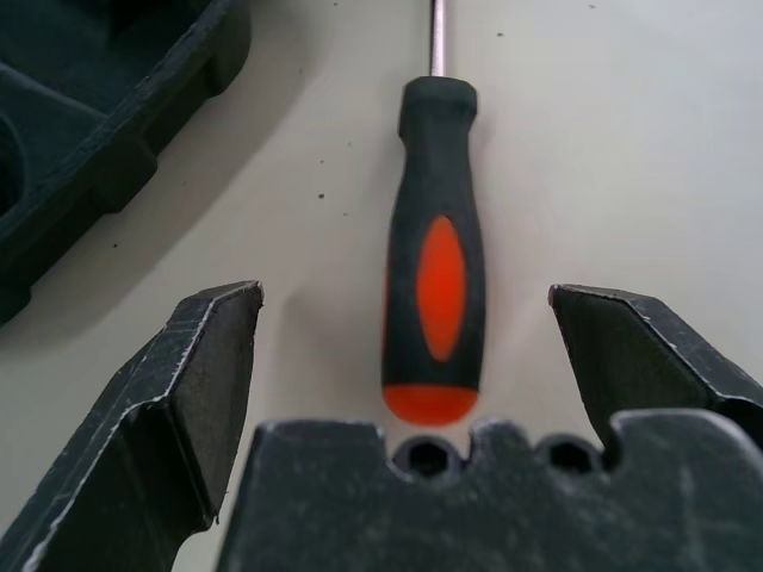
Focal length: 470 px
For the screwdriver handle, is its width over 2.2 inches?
no

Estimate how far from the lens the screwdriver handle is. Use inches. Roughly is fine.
4 inches

